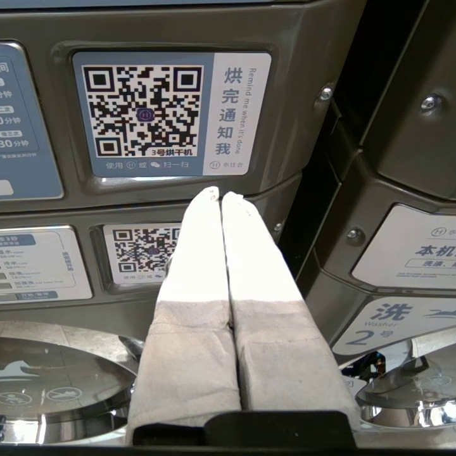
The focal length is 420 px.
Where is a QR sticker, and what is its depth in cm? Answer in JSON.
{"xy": [144, 97], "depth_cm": 22.1}
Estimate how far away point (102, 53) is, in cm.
20.0
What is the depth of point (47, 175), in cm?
25.3
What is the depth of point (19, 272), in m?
0.328
